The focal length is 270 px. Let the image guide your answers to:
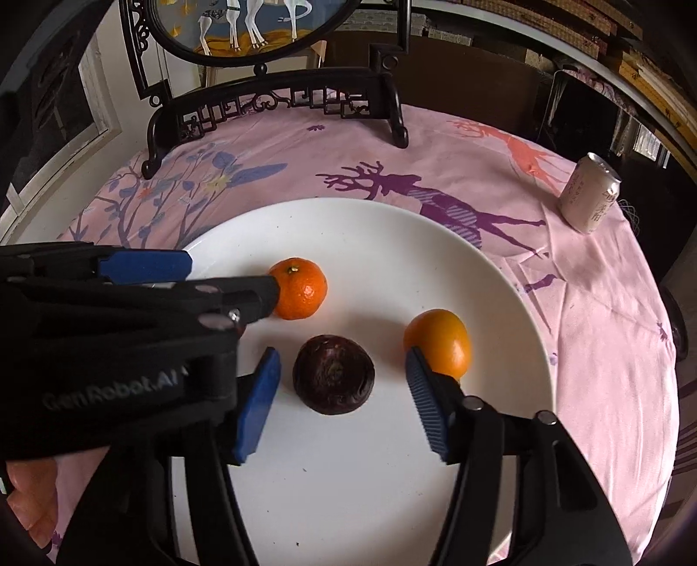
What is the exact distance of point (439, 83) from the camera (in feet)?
2.324

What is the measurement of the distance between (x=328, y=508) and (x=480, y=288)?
0.508 ft

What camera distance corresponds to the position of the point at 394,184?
249 millimetres

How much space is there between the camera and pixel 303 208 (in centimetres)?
18.3

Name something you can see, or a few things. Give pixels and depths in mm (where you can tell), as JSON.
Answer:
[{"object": "dark wrinkled fruit", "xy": [333, 372], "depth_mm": 125}, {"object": "pale drink can", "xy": [590, 197]}]

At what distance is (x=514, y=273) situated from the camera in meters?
0.183

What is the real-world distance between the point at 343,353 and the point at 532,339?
0.110 meters

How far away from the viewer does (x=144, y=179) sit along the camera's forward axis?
0.304m

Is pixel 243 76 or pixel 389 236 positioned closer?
pixel 389 236

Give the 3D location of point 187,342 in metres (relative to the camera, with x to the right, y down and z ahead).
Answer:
(-0.030, 0.011, 0.044)

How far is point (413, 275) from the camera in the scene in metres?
0.175

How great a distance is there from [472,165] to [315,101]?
9.32 inches

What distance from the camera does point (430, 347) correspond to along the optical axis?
0.124 m

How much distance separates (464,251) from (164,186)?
0.350 meters

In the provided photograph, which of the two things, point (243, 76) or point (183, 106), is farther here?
point (243, 76)

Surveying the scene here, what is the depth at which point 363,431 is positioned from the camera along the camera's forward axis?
12.6cm

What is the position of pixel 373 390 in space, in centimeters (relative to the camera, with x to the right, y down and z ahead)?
(1.6, 5.8, 13.9)

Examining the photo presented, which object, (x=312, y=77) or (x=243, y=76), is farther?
(x=243, y=76)
